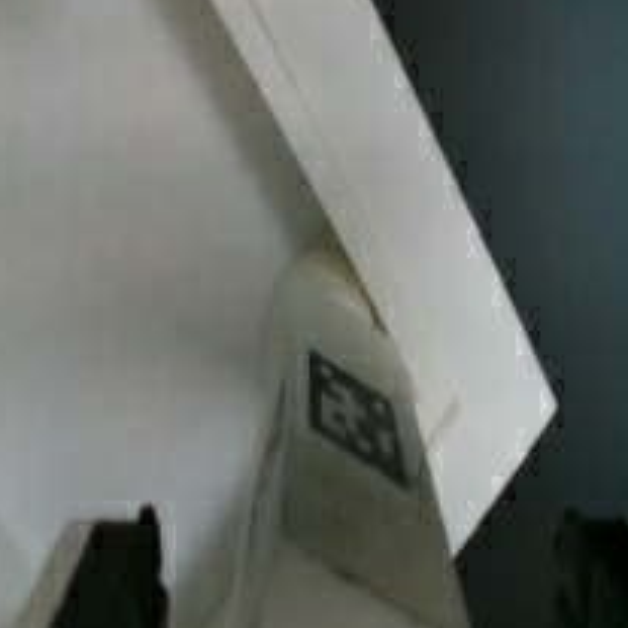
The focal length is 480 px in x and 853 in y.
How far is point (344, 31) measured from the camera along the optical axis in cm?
11.1

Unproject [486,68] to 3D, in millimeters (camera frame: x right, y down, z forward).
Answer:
(52, -41, 141)

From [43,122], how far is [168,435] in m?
0.064

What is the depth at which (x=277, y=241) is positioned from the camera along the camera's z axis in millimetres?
147

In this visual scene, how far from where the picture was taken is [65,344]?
0.499 ft

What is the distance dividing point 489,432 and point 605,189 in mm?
62

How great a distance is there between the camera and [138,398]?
15.6cm

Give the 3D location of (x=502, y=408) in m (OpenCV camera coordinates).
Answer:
(0.051, 0.014, 0.130)

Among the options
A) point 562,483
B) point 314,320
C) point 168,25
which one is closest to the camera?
point 314,320

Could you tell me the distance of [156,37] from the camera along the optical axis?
135 millimetres

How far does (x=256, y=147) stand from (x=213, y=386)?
46 mm

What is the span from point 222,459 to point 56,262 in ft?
0.200

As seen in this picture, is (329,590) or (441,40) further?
(441,40)

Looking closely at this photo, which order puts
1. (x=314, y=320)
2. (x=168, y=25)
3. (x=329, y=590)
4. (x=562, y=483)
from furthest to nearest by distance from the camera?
(x=562, y=483) → (x=168, y=25) → (x=314, y=320) → (x=329, y=590)

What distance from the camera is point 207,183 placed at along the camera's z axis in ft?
0.470

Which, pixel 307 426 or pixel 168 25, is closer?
pixel 307 426

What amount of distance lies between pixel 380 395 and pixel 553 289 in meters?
0.083

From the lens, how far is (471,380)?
0.128 metres

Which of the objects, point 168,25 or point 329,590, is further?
point 168,25

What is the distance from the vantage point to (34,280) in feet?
0.485

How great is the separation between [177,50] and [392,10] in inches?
2.43

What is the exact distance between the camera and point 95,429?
6.21 inches

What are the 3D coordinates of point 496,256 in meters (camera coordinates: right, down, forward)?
(0.058, -0.010, 0.152)
